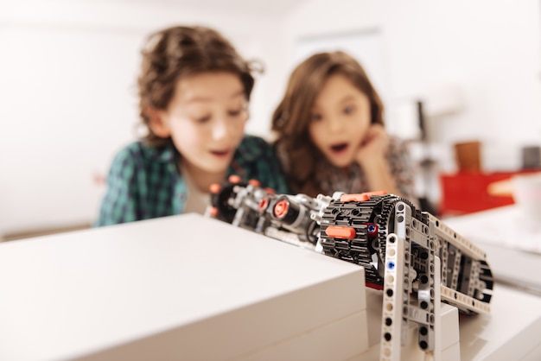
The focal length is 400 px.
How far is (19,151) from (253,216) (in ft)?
7.55

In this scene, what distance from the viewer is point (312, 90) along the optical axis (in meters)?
0.82

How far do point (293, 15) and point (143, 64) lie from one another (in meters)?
1.45

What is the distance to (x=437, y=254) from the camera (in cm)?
39

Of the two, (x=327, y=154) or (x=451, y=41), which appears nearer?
(x=327, y=154)

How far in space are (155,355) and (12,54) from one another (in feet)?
8.66

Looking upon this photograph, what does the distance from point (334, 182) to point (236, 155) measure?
0.23 metres

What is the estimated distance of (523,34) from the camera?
6.43 feet

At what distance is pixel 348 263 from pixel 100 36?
2.57 metres

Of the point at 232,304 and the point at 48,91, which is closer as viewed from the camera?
the point at 232,304

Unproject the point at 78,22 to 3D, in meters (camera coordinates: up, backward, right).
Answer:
(0.93, -2.39, -1.14)

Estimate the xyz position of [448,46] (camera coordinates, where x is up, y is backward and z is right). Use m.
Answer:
(0.75, -2.26, 0.99)

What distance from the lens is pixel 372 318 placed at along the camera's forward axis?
39 centimetres

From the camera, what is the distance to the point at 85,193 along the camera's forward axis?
250cm

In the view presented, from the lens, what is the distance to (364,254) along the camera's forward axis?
359mm

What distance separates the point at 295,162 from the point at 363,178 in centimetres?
16

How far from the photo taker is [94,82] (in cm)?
246

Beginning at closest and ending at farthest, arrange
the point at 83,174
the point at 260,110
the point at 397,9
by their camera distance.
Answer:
1. the point at 260,110
2. the point at 397,9
3. the point at 83,174

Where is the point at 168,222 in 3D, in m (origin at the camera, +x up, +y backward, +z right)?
(-0.06, -0.58, -0.15)

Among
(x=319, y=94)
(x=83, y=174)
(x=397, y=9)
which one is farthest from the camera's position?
(x=83, y=174)

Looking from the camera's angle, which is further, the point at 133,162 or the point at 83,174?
the point at 83,174

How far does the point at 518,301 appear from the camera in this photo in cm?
48

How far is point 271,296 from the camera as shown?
29 centimetres
